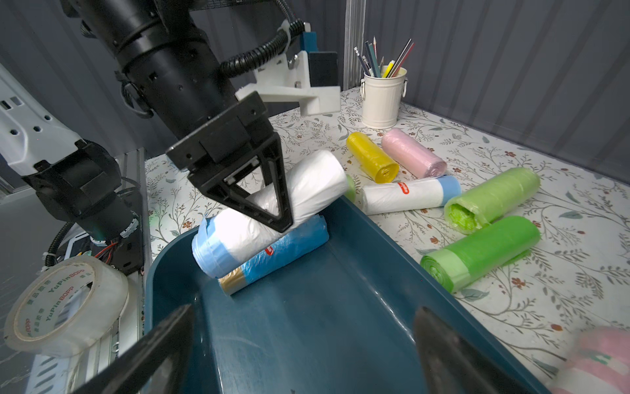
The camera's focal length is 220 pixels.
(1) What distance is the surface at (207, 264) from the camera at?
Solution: 189 millimeters
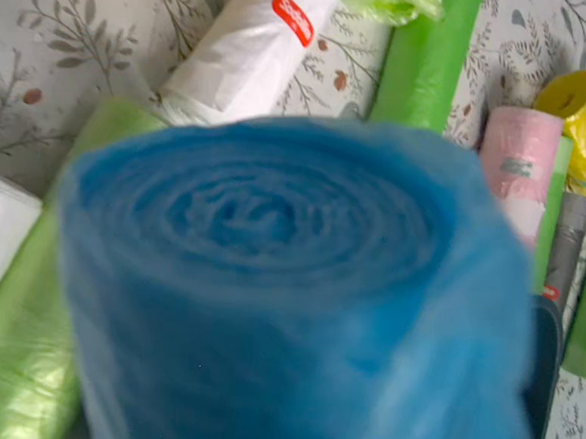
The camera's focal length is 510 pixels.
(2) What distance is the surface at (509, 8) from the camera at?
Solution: 407 millimeters
